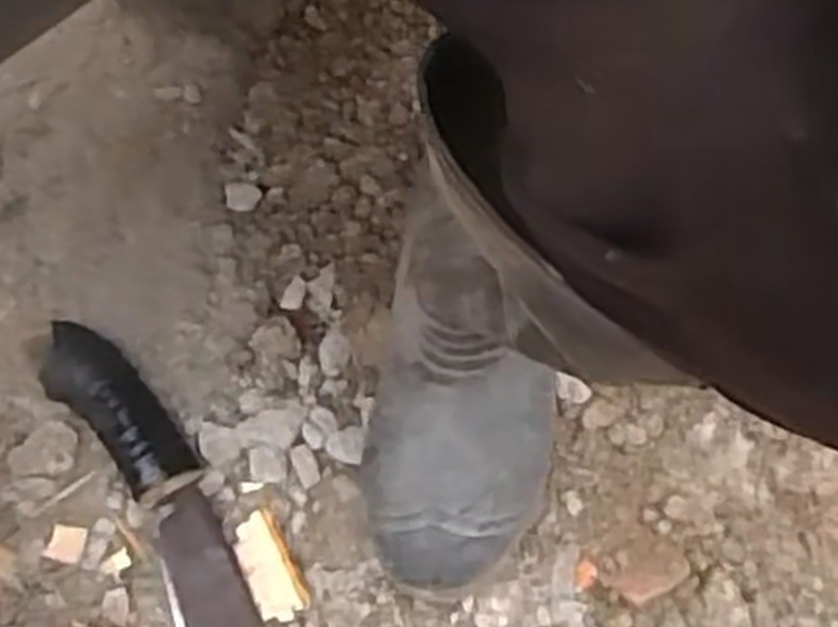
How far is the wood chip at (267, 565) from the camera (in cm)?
65.2
